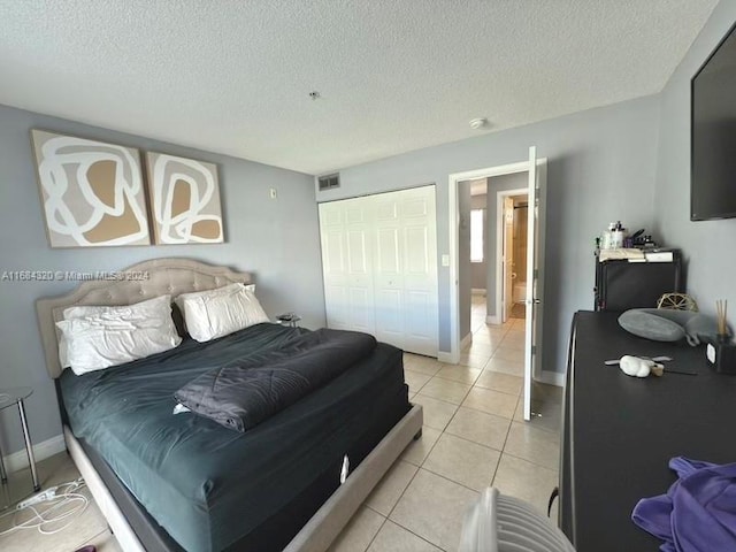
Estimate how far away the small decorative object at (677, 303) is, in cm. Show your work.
Endpoints: (656, 302), (697, 306)
Actual span ≈ 22.7 cm
Span in pixels = √((697 - 656)² + (306 - 302)²) = 41 px
Focal length ≈ 300 px
Depth = focal length · actual span / span in pixels = 300 · 22.7 / 41 = 166.1 cm
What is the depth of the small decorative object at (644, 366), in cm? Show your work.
Endpoints: (618, 364), (664, 370)
Actual span ≈ 16.6 cm
Span in pixels = √((664 - 618)² + (370 - 364)²) = 46 px
Depth = focal length · actual span / span in pixels = 300 · 16.6 / 46 = 108.3 cm
